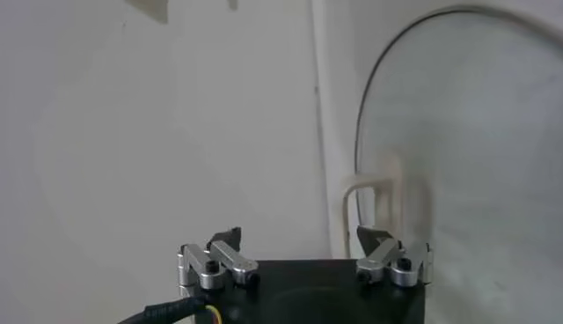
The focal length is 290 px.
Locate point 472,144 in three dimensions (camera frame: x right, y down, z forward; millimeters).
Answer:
(109, -12, 164)

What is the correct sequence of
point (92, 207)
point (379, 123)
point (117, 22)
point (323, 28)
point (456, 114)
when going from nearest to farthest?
point (456, 114)
point (379, 123)
point (323, 28)
point (117, 22)
point (92, 207)

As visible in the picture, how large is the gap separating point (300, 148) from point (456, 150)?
37.7 centimetres

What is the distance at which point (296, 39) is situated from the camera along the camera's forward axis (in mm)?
513

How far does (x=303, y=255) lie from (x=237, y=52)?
407mm

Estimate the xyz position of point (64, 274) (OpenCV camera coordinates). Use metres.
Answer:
(-0.408, 0.202, 0.541)

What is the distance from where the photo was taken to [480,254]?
0.168 metres

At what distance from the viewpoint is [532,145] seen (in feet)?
0.426

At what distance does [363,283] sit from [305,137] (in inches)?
16.05

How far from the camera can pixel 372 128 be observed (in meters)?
0.298

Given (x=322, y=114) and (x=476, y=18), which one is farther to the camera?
(x=322, y=114)

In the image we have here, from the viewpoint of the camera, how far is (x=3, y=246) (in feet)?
1.713

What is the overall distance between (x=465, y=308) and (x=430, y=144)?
10.9 cm

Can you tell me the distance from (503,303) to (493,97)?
0.110 meters

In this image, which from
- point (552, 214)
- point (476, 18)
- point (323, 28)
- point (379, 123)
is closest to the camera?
point (552, 214)

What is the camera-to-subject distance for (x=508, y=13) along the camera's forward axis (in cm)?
13.2

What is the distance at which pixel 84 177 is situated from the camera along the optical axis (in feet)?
1.692

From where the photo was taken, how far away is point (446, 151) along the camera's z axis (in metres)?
0.187

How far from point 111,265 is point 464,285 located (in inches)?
22.90

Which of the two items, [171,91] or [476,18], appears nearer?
[476,18]

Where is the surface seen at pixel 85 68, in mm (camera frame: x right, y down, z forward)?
(-332, -166, 487)

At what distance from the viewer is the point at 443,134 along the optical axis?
0.187 m

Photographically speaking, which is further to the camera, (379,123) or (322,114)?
(322,114)
